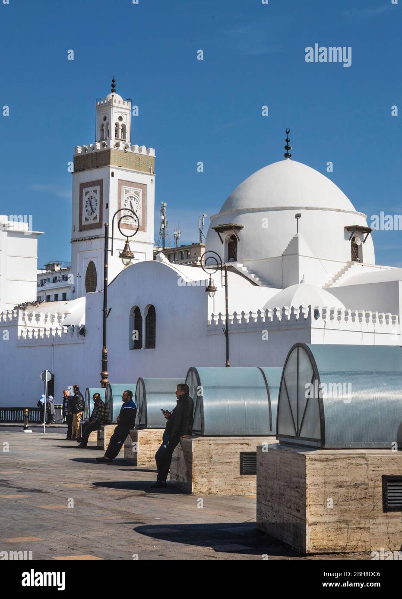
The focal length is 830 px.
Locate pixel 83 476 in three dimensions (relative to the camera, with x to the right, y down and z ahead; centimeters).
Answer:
(-178, 270, 1266)

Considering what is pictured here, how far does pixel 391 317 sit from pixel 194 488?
21.0 meters

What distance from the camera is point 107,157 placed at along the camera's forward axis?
192 feet

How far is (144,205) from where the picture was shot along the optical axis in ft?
197

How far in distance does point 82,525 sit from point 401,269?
103ft

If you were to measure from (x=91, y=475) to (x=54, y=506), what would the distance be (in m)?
3.57

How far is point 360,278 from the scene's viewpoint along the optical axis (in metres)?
38.2

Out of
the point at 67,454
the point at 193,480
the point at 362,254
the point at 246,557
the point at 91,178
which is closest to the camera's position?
the point at 246,557

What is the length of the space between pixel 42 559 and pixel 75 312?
3884cm

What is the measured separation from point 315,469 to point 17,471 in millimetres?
7334

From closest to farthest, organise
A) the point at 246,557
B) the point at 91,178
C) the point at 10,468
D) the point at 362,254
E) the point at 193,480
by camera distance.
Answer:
the point at 246,557 → the point at 193,480 → the point at 10,468 → the point at 362,254 → the point at 91,178

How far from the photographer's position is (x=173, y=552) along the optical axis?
692cm

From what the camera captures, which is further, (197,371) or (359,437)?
(197,371)

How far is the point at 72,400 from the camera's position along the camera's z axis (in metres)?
22.2

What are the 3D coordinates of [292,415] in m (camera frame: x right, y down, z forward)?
(0.90, 1.13, 8.11)

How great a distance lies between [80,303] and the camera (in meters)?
49.2

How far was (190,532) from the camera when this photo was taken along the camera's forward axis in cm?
793

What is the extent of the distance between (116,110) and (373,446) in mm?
56631

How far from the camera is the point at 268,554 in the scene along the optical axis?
702cm

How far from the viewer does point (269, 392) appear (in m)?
11.9

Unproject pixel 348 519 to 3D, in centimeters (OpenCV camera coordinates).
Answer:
(126, 187, 709)

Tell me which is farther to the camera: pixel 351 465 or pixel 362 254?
pixel 362 254
